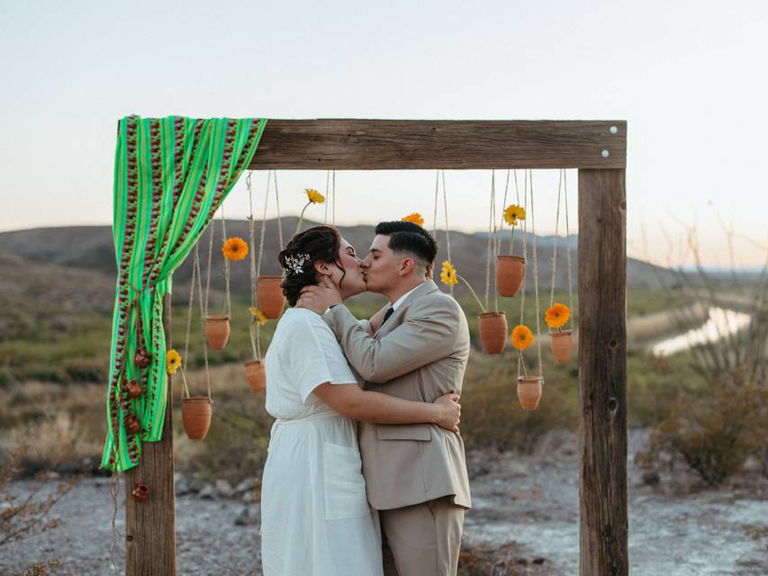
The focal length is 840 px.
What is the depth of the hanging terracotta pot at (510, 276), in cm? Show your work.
Opposite edges: (510, 254), (510, 297)
Real size ≈ 19.0 cm
Size in pixels = 297 - 254 = 43 px
Depth = focal length · real size / size in pixels = 840 · 19.0 / 43 = 371.2 cm
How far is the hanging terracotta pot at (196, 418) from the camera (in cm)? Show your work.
Opposite edges: (197, 396), (197, 440)
Real size ≈ 19.9 cm
Size in pixels = 440 - 396 = 44 px
Depth = focal length · real size / size in pixels = 840 · 19.9 / 44 = 379.9 cm
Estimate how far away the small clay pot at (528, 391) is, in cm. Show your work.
Opposite edges: (530, 375), (530, 411)
Real size ≈ 16.6 cm
Size in pixels = 411 - 375 = 36 px
Depth = focal length · real size / size in pixels = 840 · 16.6 / 36 = 387.3 cm
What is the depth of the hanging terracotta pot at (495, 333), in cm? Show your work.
Opposite edges: (492, 311), (492, 354)
Real size ≈ 19.1 cm
Size in pixels = 354 - 311 = 43 px
Depth = focal length · real size / size in pixels = 840 · 19.1 / 43 = 373.1 cm
